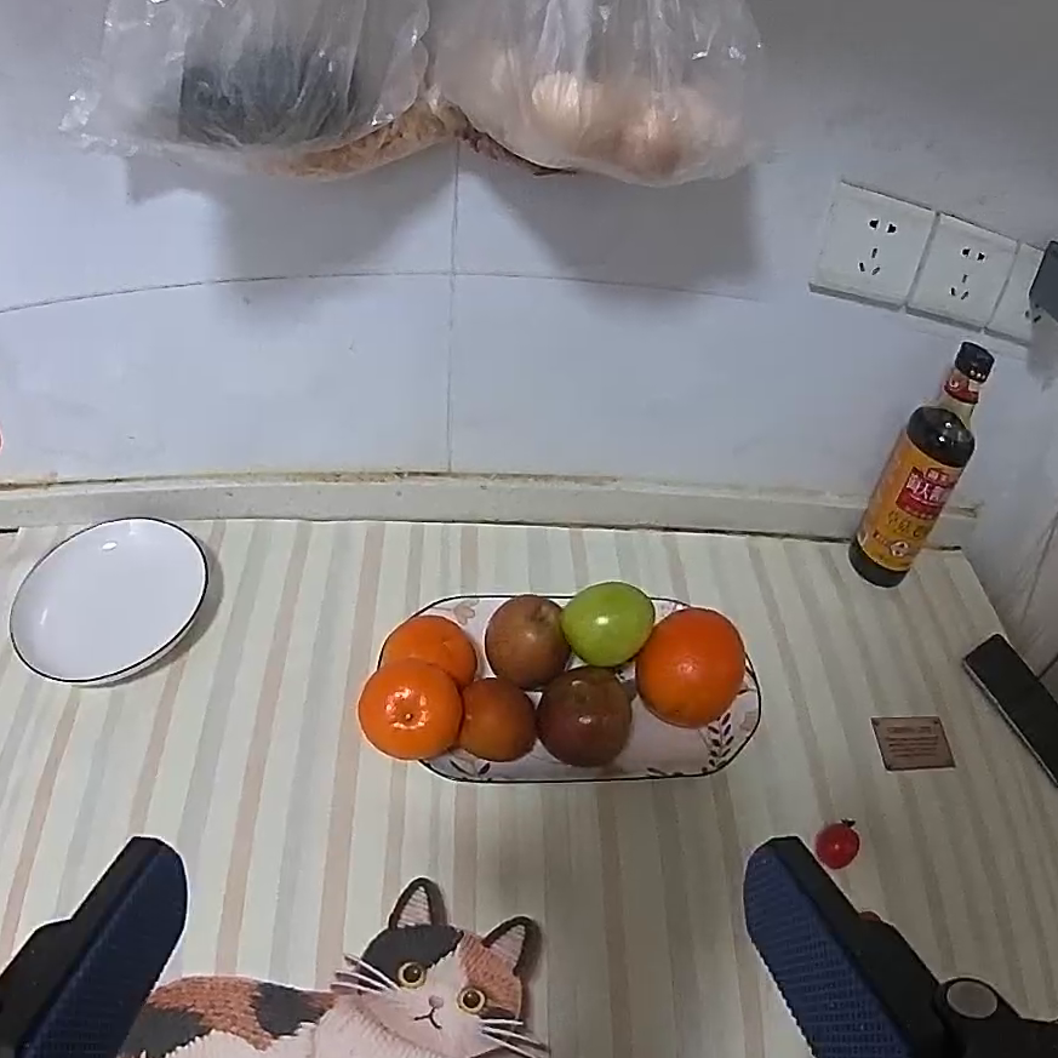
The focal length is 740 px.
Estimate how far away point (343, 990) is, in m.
0.402
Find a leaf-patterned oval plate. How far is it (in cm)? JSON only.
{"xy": [661, 751], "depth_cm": 50.0}
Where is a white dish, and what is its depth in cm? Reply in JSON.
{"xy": [123, 588], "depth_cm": 58.2}
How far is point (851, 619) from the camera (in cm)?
59.6
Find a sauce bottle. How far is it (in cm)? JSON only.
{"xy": [930, 456], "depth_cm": 51.2}
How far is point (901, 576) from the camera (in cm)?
61.0
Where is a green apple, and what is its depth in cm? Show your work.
Pixel: (607, 621)
Edge pixels: (575, 654), (640, 590)
Size in the image = √((640 − 575)² + (654 − 590)²) = 91 px
Real size ≈ 6.0 cm
Distance from the camera = focal length × real size / size in the image = 740 × 6.0 / 91 = 48.8 cm
